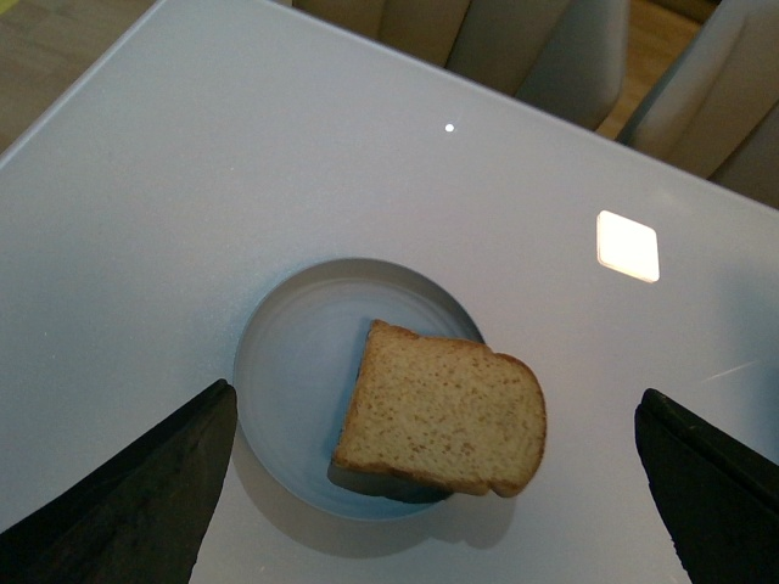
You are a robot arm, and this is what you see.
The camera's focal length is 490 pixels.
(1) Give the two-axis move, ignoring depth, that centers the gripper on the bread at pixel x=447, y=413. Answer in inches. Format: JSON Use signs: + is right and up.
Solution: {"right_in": 1.3, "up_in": -6.8}
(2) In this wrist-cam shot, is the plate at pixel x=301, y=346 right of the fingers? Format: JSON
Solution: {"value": false}
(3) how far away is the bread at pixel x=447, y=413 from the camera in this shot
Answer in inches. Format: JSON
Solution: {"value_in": 13.5}
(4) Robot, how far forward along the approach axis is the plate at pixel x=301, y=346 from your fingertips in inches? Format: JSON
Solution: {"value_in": 8.9}
